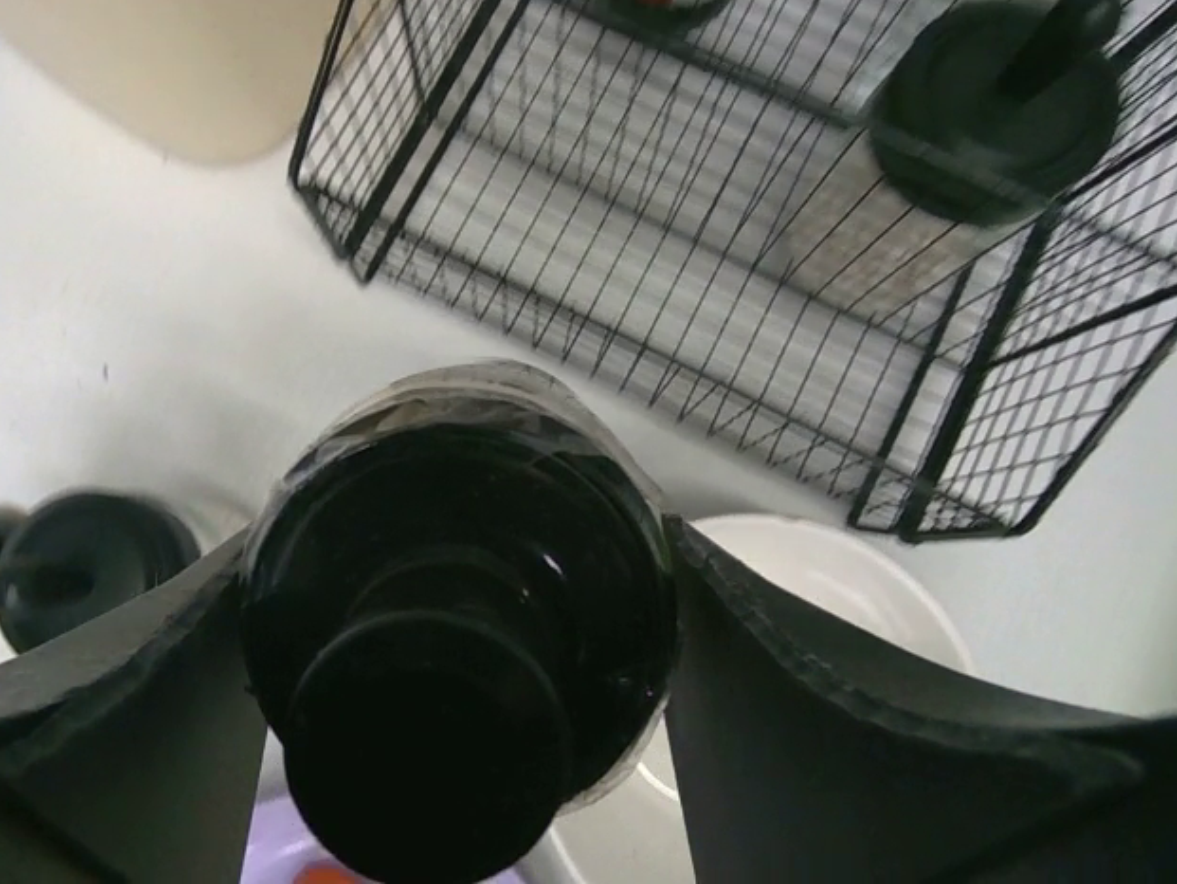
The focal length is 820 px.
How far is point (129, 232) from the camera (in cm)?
39.6
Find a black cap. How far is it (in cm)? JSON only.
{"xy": [459, 638], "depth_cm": 8.0}
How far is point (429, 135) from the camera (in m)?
0.394
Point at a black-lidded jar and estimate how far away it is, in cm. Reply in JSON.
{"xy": [999, 107], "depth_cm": 23.0}
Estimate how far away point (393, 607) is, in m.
0.088
